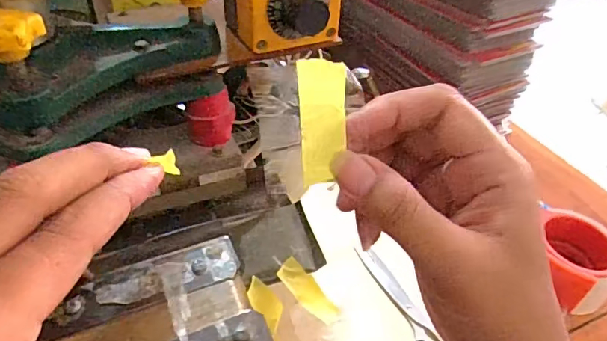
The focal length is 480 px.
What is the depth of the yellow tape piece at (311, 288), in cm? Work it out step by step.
Endpoints: (283, 262), (333, 323)
Real size ≈ 6.2 cm
Size in the image = √((333 − 283)² + (323 − 262)²) = 79 px
Distance from the camera = focal length × real size ÷ size in the image = 480 × 6.2 ÷ 79 = 37.7 cm
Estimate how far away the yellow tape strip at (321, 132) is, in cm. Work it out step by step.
Endpoints: (319, 58), (327, 182)
Real size ≈ 5.4 cm
Size in the image = √((327 − 319)² + (182 − 58)²) = 124 px
Distance from the camera = focal length × real size ÷ size in the image = 480 × 5.4 ÷ 124 = 20.9 cm
